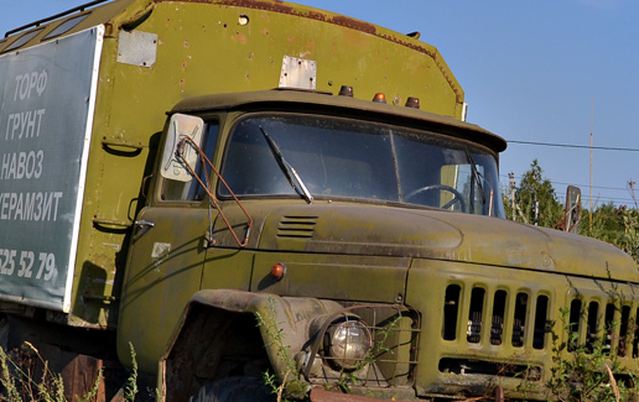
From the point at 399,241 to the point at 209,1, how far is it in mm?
3201

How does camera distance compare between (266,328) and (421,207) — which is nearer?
(266,328)

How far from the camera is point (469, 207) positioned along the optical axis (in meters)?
6.49

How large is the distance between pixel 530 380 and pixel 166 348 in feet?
7.14

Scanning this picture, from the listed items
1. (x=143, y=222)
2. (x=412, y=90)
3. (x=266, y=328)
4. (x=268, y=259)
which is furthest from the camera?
(x=412, y=90)

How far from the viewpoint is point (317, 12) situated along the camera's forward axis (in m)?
7.77

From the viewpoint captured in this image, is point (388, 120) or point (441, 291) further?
point (388, 120)

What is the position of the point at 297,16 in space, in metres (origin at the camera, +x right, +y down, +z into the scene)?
(-0.16, -1.38, 7.69)

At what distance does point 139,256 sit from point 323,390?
2669 millimetres

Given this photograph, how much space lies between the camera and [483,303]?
4.88 meters

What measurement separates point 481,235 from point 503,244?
12 centimetres

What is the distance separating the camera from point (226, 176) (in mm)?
6254

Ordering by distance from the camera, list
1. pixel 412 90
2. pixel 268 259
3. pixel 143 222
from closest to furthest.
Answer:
pixel 268 259 → pixel 143 222 → pixel 412 90

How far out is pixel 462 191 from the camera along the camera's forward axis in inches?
256

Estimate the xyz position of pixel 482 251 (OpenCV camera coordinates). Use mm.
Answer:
(782, 244, 4883)

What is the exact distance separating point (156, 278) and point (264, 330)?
195cm

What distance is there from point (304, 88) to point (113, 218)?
5.61 ft

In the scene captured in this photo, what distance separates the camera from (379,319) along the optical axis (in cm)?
491

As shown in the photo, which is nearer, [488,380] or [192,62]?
[488,380]

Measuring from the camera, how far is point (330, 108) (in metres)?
6.26

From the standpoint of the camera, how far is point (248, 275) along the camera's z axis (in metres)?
5.73

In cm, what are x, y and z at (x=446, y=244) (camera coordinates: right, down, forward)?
(61, 21, 486)

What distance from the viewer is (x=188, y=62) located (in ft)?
24.3
